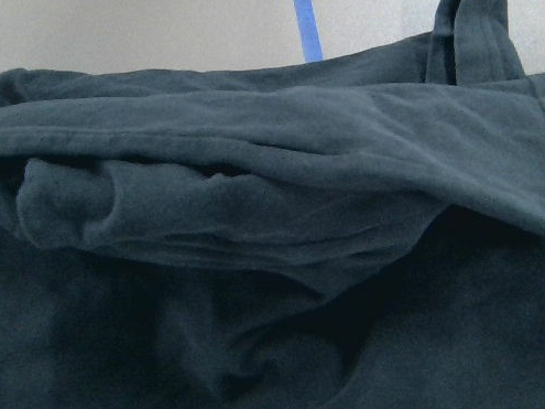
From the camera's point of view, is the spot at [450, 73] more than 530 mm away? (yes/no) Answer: no
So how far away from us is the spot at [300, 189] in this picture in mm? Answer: about 164 mm
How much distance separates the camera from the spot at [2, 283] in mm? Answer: about 253 mm
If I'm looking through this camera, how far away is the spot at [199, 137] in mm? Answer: about 162 mm
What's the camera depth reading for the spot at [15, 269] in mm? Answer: about 254 mm
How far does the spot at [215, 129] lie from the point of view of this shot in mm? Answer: about 163 mm
